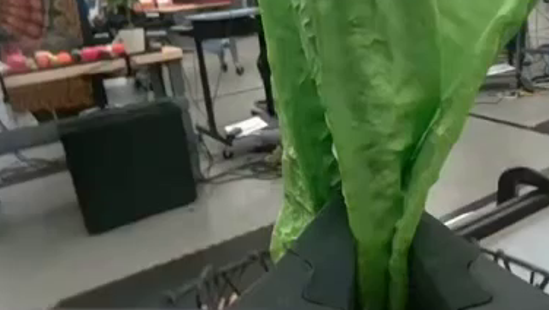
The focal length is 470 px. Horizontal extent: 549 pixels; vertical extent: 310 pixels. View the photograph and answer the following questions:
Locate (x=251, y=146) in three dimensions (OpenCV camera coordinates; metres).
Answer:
(-0.149, -0.060, 3.345)

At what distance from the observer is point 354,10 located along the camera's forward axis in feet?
0.260

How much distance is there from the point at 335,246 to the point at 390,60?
0.033m

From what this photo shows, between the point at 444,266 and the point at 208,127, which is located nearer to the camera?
the point at 444,266

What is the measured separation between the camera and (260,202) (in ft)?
8.609

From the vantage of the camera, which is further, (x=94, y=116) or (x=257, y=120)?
(x=257, y=120)

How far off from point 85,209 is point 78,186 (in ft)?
0.428

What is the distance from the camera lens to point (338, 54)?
0.081 meters

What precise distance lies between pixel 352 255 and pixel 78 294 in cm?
220.9

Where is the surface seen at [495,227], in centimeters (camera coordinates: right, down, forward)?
(25.7, 8.4, 52.8)

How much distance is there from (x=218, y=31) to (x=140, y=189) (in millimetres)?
1256

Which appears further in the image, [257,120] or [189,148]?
[257,120]

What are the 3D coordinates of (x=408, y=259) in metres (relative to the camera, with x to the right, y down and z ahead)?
(0.022, 0.017, 0.077)

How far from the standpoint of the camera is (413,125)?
3.29 inches

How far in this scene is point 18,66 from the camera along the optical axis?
8.962ft

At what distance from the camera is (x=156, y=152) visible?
2594 mm

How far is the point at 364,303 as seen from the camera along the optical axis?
8.2 cm

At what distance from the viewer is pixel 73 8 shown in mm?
3019

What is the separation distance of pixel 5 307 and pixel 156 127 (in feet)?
3.349

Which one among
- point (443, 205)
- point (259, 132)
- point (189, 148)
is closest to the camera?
point (443, 205)

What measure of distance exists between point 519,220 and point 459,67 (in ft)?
1.747

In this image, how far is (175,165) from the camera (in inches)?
104.56

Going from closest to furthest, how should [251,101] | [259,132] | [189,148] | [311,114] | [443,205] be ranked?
[311,114] < [443,205] < [189,148] < [259,132] < [251,101]
